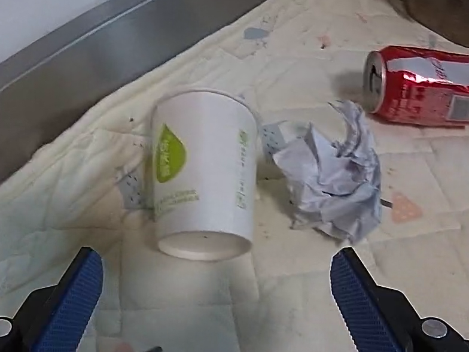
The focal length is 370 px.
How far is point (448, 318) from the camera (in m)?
0.181
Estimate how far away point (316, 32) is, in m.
0.395
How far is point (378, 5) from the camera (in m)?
0.461
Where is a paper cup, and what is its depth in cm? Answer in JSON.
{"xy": [201, 176], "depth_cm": 18.8}
